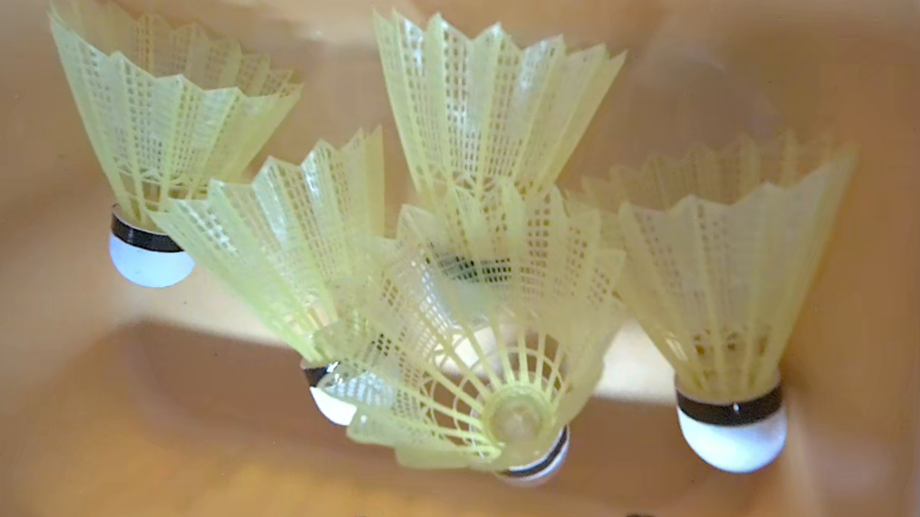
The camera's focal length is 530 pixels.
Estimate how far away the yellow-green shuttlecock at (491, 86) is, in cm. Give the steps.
Real size ~ 3.5 cm
Opposite edges: (476, 190), (501, 26)
Size in pixels = sqrt((501 - 476)**2 + (190 - 26)**2) = 166 px
Distance from the camera = focal length * real size / size in pixels = 530 * 3.5 / 166 = 11.2 cm
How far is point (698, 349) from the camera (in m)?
0.126
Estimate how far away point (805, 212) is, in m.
0.104
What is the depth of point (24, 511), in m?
0.143
